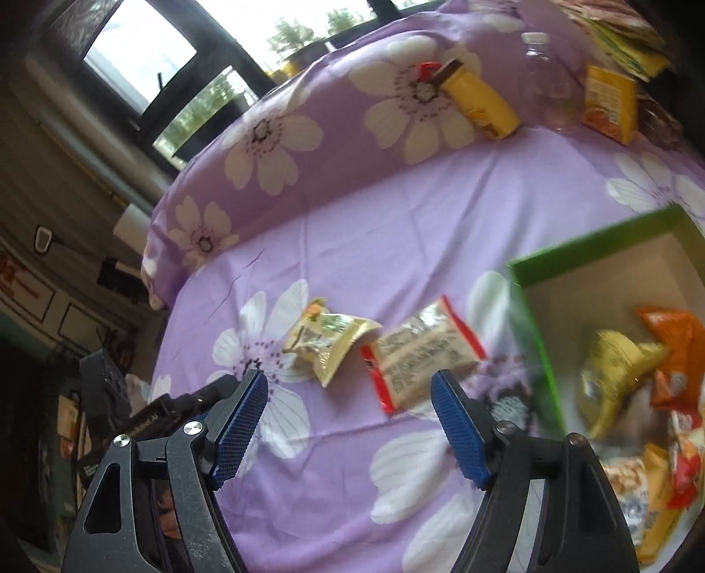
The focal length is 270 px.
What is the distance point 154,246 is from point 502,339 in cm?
78.9

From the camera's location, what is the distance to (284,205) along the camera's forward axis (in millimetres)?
497

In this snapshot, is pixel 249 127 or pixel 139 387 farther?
pixel 139 387

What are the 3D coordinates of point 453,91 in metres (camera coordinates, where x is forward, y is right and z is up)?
(0.292, 0.152, 0.311)

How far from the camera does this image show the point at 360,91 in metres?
0.349

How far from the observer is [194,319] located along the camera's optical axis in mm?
471

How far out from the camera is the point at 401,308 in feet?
0.859

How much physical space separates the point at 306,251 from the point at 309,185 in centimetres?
15.7

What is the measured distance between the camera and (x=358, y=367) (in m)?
0.254

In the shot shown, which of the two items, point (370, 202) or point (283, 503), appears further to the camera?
point (370, 202)

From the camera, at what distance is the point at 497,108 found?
0.915ft

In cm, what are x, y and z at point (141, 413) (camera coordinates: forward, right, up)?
(13.3, -14.3, -7.6)

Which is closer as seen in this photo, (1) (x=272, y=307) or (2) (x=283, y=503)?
(2) (x=283, y=503)

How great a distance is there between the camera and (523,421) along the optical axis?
0.156 meters

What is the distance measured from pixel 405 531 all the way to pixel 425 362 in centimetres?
14.2

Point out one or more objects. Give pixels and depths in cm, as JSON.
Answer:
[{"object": "purple cloth", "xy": [375, 247], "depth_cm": 32.4}, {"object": "yellow packet", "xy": [328, 342], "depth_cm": 25.2}, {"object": "green box", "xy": [536, 344], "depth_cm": 12.6}, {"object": "red-edged packet", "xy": [425, 355], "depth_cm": 21.3}]

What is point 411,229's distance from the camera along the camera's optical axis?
307 millimetres

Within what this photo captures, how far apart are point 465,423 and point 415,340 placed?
14.8 centimetres
